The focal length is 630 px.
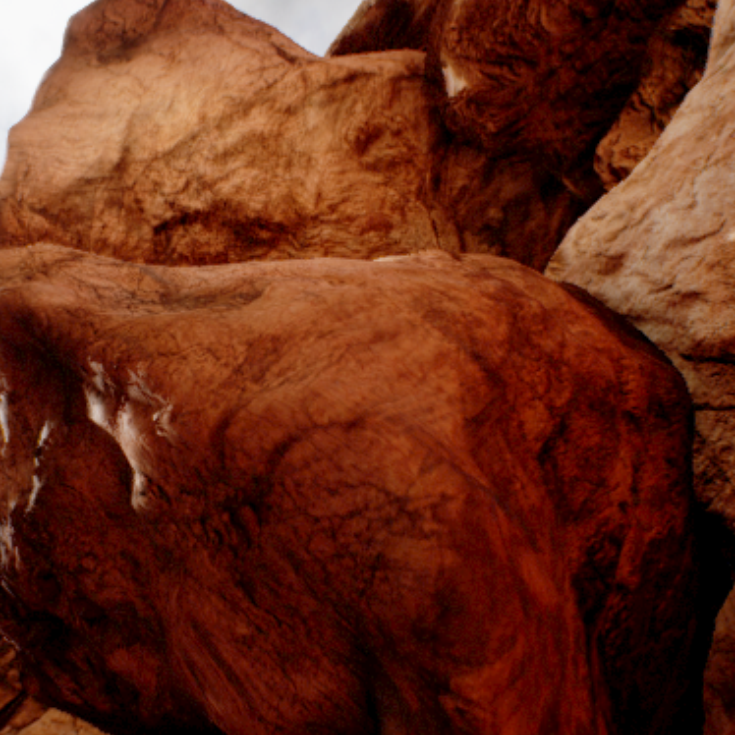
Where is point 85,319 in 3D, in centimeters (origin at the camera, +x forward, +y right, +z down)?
(599, -284, -49)

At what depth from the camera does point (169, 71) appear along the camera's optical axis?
20.8 m

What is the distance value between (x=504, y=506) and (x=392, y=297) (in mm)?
2380

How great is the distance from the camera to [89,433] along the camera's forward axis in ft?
19.7

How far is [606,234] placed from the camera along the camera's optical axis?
436 inches

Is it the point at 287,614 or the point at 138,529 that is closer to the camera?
the point at 287,614

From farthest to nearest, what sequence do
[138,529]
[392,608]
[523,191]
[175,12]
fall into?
[175,12] > [523,191] > [138,529] > [392,608]

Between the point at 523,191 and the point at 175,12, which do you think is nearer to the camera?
the point at 523,191

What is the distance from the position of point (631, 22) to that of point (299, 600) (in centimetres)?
1944

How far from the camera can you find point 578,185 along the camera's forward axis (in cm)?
2142

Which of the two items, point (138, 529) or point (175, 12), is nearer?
point (138, 529)

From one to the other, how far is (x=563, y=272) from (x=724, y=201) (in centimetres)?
294

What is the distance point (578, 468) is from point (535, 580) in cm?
214

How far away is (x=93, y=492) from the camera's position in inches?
237

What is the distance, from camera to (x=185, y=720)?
7.07m

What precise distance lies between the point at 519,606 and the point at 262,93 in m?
19.4

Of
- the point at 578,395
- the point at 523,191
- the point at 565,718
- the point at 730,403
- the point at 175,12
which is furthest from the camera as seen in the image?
the point at 175,12

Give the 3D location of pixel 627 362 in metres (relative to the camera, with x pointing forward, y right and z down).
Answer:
(8.52, 3.19, -0.04)

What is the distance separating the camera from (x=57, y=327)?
5.92m

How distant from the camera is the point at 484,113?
20554 millimetres

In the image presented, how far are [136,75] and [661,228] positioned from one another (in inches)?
695

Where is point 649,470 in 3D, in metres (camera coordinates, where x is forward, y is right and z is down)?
(8.36, 3.40, 1.29)

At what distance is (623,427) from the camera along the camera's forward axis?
8127mm
